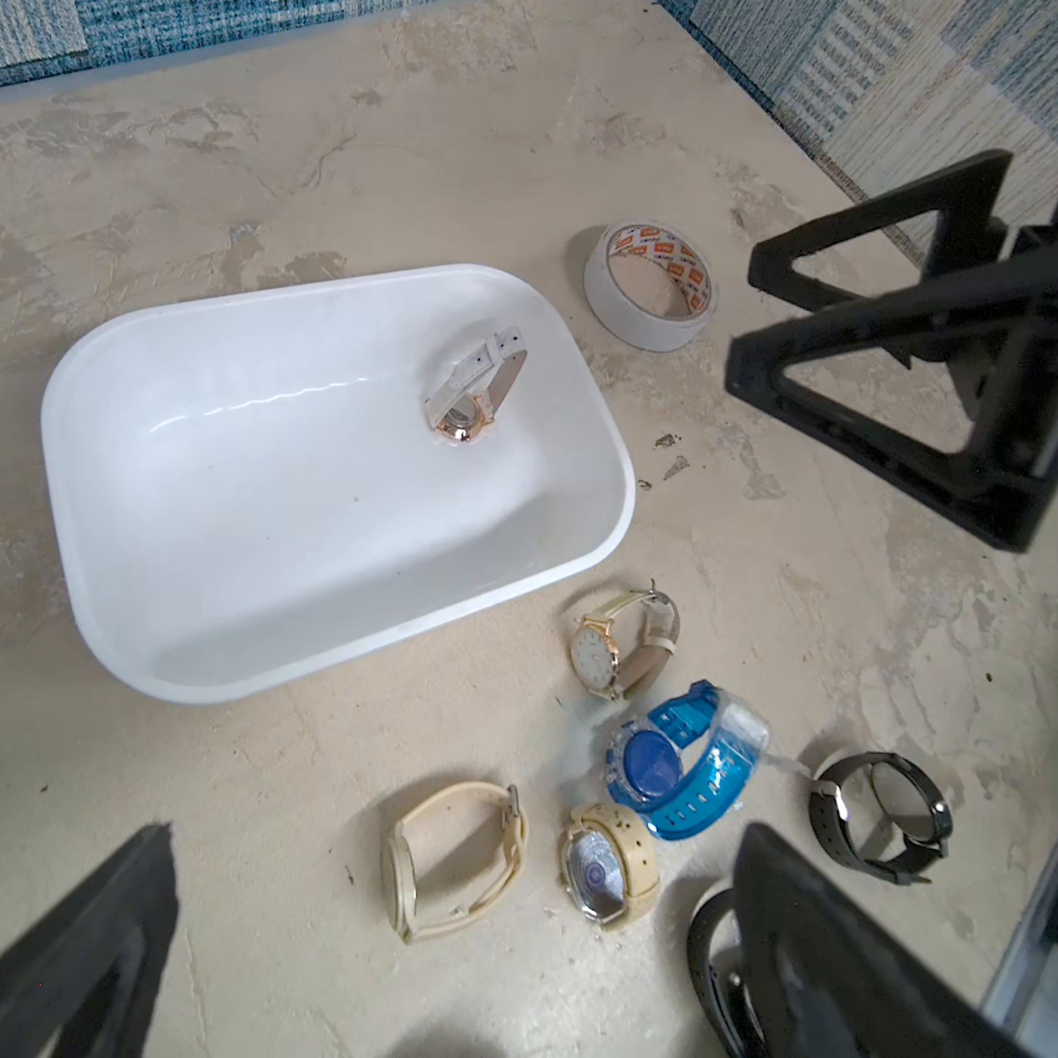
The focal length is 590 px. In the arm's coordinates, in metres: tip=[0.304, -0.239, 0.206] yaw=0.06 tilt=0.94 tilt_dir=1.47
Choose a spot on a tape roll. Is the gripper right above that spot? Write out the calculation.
Tape roll: at (650, 285)
Going straight down, the gripper lands at: (364, 830)
Offset right in the image ≈ 0.181 m
Offset up in the image ≈ 0.328 m
Image right, in the arm's axes = (cos(yaw), sin(yaw)) = (cos(0.06), sin(0.06)) = (0.998, 0.060)
Image up, in the arm's axes = (-sin(yaw), cos(yaw)) = (-0.060, 0.998)
Move = offset right × image right + offset up × image up = 0.181 × (0.998, 0.060) + 0.328 × (-0.060, 0.998) = (0.161, 0.338) m
Target = tip + move = (0.304, -0.239) + (0.161, 0.338) = (0.465, 0.099) m
Length of the move = √(0.161² + 0.338²) = 0.374 m
Lined up (within 0.02 m)? 0.374 ≥ 0.02, so no
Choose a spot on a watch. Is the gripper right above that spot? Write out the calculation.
Watch: at (468, 395)
Going straight down, the gripper lands at: (364, 830)
Offset right in the image ≈ 0.040 m
Offset up in the image ≈ 0.199 m
Image right, in the arm's axes = (cos(yaw), sin(yaw)) = (cos(0.06), sin(0.06)) = (0.998, 0.060)
Image up, in the arm's axes = (-sin(yaw), cos(yaw)) = (-0.060, 0.998)
Move = offset right × image right + offset up × image up = 0.040 × (0.998, 0.060) + 0.199 × (-0.060, 0.998) = (0.028, 0.201) m
Target = tip + move = (0.304, -0.239) + (0.028, 0.201) = (0.332, -0.038) m
Length of the move = √(0.028² + 0.201²) = 0.203 m
Lined up (within 0.02 m)? 0.203 ≥ 0.02, so no
